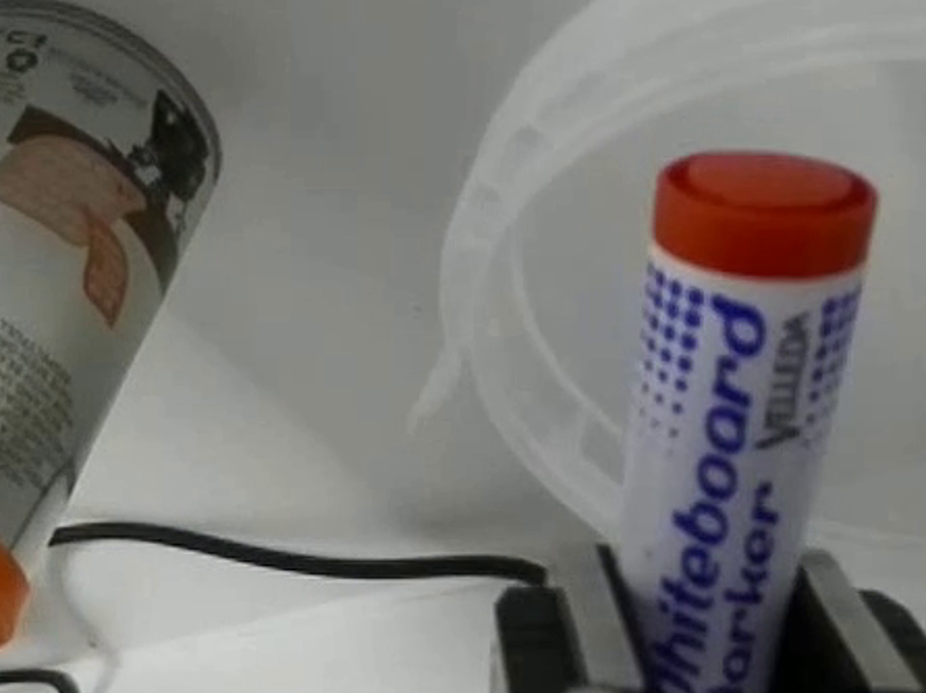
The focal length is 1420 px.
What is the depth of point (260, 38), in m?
0.317
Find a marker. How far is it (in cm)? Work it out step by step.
Location: (765, 216)
Edges: (626, 457), (814, 494)
Apparent span = √((814 - 626)² + (494 - 457)²) = 192 px
Real span ≈ 1.9 cm
Distance from the camera = focal length × real span / apparent span = 1420 × 1.9 / 192 = 14.1 cm
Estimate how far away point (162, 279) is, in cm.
33.5
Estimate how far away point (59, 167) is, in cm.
30.7
